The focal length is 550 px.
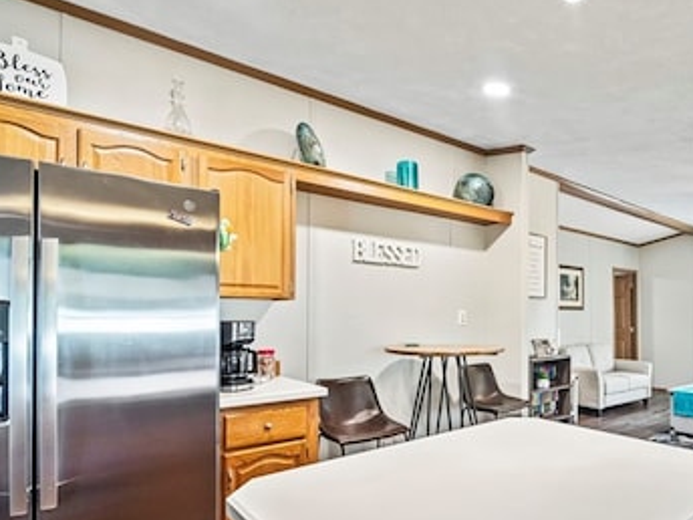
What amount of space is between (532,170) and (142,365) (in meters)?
3.66

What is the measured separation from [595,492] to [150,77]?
270cm

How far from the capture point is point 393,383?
3777 mm

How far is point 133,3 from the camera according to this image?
2.63 meters

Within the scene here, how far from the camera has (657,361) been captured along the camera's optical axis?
330 inches

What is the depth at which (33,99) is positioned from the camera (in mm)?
2462

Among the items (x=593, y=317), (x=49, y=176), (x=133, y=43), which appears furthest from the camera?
(x=593, y=317)

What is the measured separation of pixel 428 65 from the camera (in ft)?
9.48

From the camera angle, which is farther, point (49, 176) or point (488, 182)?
point (488, 182)

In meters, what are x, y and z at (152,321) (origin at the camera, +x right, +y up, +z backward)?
(-0.67, -0.23, -2.16)

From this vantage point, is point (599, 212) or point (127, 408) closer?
point (127, 408)

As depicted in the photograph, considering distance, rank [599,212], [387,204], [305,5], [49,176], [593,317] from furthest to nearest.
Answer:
[593,317]
[599,212]
[387,204]
[305,5]
[49,176]

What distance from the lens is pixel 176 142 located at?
278cm

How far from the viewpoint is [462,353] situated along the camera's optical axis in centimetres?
342

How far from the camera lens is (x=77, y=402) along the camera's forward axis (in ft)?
6.56

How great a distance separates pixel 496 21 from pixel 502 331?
2488 mm

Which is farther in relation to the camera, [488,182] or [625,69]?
[488,182]

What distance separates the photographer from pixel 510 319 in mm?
4149

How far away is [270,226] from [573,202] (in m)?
4.31

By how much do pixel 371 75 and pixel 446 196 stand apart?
49.7 inches

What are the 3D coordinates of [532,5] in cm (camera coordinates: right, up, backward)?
(76, 102, -220)

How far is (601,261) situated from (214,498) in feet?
24.3

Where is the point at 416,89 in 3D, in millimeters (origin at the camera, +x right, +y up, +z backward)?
(427, 964, -3229)
